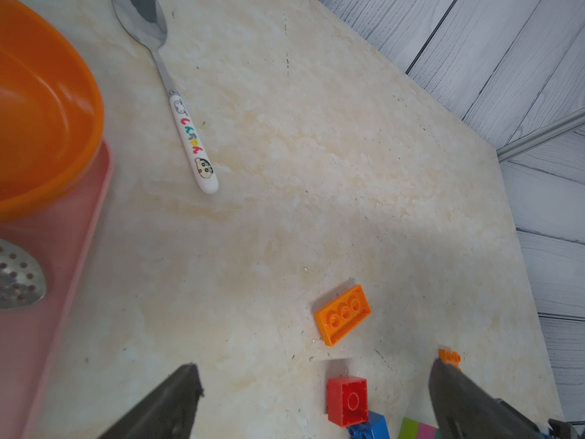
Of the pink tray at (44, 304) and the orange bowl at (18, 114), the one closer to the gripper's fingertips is the pink tray.
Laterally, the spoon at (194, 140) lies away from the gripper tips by 9.5 cm to the left.
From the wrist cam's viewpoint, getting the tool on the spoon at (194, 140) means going up.
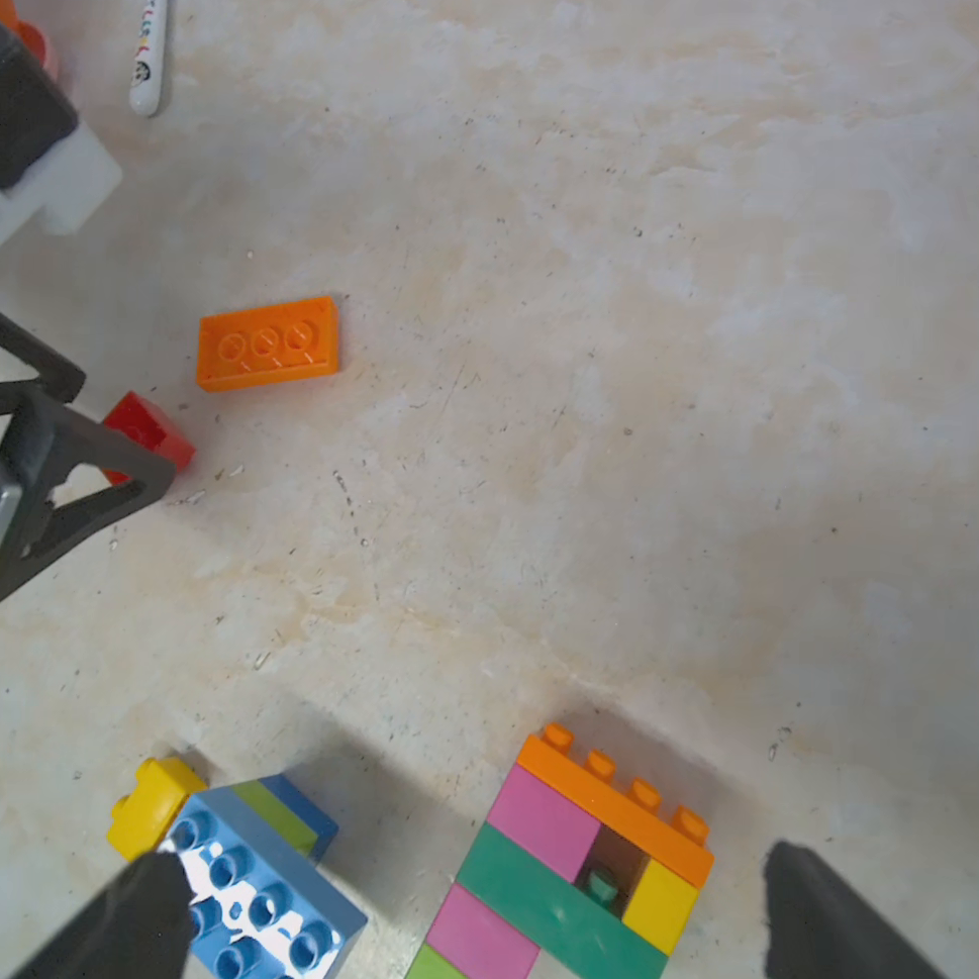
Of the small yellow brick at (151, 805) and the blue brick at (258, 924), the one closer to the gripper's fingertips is the blue brick.
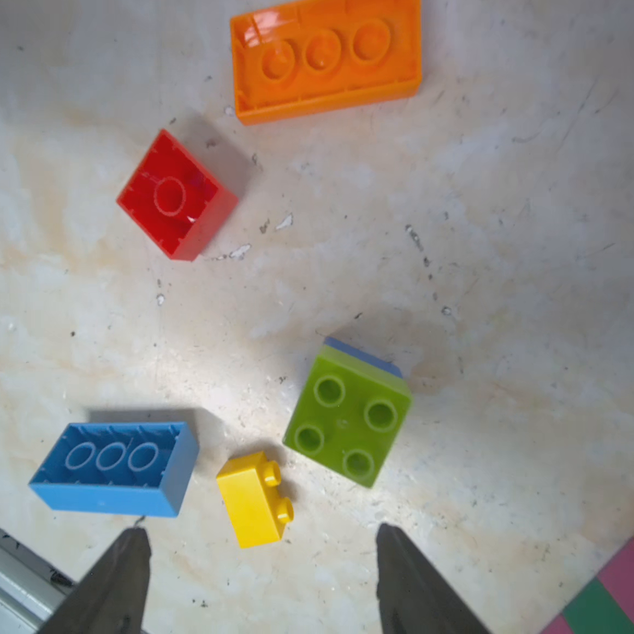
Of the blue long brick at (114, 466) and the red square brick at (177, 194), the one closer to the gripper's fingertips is the blue long brick.
